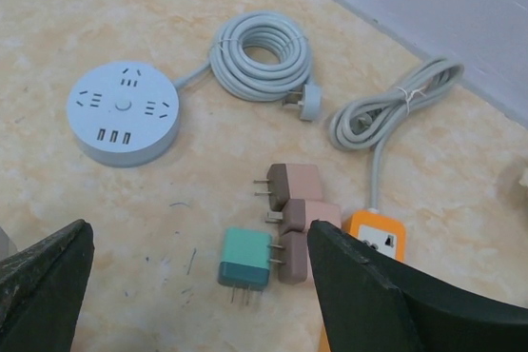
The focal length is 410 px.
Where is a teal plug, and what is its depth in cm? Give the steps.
Pixel: (243, 273)
Edges: (242, 288), (249, 230)
Size in the image = √((249 - 242)² + (288 - 230)²) = 58 px
Physical size ≈ 4.9 cm
Depth = focal length × physical size / size in the image = 410 × 4.9 / 58 = 34.6 cm
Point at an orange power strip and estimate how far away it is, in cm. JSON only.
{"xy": [372, 227], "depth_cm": 35.9}
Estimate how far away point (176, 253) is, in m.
0.37
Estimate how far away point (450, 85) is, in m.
0.45
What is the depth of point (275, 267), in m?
0.37
